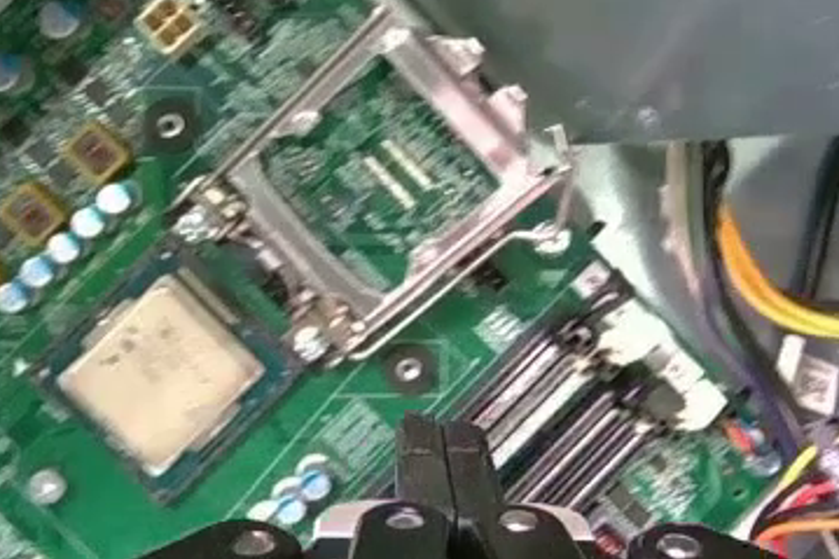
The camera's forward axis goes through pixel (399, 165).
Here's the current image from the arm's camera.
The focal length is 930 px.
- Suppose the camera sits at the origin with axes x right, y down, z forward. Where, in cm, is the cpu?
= (-5.2, 4.5, 19.7)
